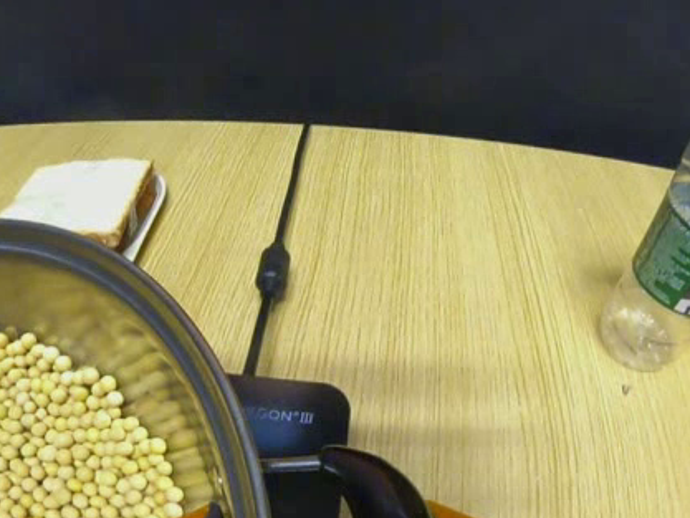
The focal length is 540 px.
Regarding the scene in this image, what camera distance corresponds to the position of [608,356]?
1.012 feet

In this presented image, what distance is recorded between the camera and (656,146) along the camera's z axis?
0.521 meters

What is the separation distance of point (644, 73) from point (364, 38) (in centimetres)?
29.1

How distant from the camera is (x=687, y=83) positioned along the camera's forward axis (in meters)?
0.451

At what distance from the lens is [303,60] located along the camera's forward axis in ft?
1.593

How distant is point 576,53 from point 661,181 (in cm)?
17.6

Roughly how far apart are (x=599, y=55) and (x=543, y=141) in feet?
0.423

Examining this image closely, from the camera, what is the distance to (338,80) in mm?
500

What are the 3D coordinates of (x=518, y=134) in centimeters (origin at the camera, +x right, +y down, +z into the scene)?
(18.7, -15.2, 53.2)

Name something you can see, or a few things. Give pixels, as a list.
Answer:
- cable (280, 225)
- black induction cooktop (293, 424)
- wooden table (507, 374)

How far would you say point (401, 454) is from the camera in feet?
0.829

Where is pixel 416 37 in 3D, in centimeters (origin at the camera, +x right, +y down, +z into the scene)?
(7.0, -23.9, 45.7)

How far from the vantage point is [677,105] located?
1.553 ft

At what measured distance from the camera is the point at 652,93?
469 millimetres
